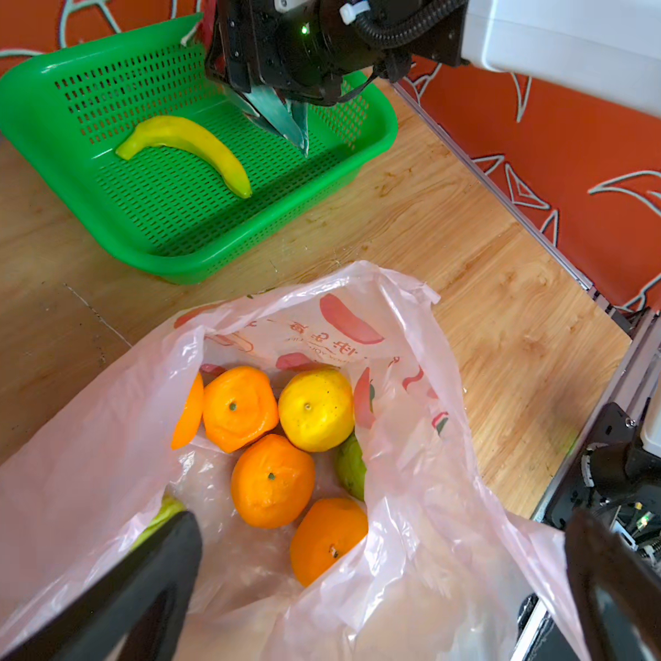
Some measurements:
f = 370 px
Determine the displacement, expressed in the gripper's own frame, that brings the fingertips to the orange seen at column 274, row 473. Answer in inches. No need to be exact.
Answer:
left 4 inches, then down 7 inches, then forward 7 inches
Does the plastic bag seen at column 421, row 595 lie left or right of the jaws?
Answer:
right
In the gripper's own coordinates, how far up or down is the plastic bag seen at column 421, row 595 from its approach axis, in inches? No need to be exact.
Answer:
down 6 inches
